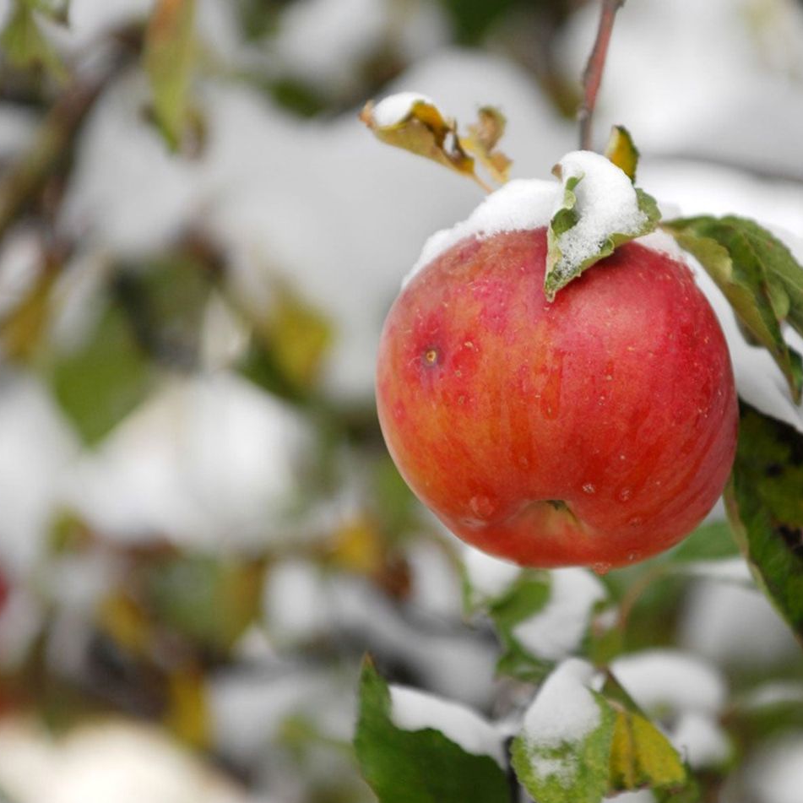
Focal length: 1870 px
Seen from the camera, the yellowing leaf at x=439, y=134 lies at a depth of 39 centimeters.
Taking depth into account, the green leaf at x=800, y=552 and the yellowing leaf at x=439, y=134 are 12 centimeters apart.
The z-distance from the camera to the spot at pixel x=483, y=236 is 38 centimeters.
Looking through the camera, the red apple at x=559, y=400 is about 36 centimeters away.
Measured point to point, the spot at pixel x=796, y=604 and the spot at pixel x=483, y=236 are 10 centimeters apart.
The Euclidean distance from the spot at pixel x=474, y=320 to the red apple at x=559, y=400 measures 2 centimeters.
The green leaf at x=800, y=552 sits 39 centimeters from the camera.
Judging by eye, the spot at pixel x=474, y=320 is 37 centimeters from the camera.
